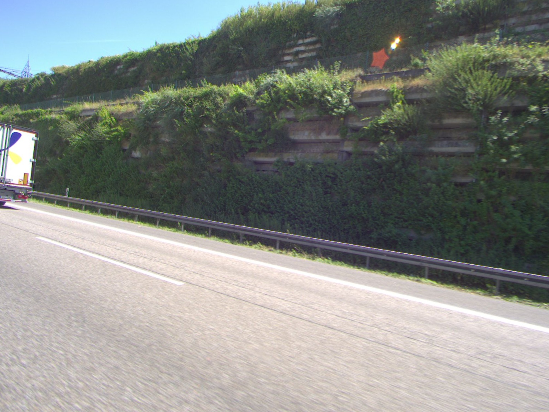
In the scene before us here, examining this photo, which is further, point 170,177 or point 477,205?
point 170,177

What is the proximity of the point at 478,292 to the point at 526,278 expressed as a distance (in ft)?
4.19

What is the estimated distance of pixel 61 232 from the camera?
1157 centimetres

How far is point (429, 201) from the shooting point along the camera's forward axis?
1338cm

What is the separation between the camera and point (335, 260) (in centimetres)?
1409

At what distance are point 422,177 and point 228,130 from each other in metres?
11.3

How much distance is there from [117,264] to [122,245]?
9.68 feet

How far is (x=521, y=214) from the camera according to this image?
37.5ft

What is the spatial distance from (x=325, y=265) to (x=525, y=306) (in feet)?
18.3

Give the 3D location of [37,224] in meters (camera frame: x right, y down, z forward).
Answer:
(-8.77, 0.65, 12.99)

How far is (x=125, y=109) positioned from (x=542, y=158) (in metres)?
28.0

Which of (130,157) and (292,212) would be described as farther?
(130,157)

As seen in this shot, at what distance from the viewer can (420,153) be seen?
1434cm

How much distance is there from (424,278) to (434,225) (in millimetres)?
2643

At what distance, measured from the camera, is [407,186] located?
1412cm

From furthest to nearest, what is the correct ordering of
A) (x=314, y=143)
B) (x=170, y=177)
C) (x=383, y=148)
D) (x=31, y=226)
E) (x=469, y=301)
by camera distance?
(x=170, y=177) → (x=314, y=143) → (x=383, y=148) → (x=31, y=226) → (x=469, y=301)

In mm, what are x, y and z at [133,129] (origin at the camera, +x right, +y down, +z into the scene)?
(-10811, -5632, 26855)

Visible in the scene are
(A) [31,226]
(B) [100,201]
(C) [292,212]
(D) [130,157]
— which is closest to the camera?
(A) [31,226]

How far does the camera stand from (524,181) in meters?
12.4

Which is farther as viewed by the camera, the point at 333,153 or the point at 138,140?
the point at 138,140

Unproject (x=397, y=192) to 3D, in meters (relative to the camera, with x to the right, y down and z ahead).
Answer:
(5.34, -0.55, 14.47)

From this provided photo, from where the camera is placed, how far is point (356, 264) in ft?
44.6

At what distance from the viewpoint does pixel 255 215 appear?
1739 centimetres
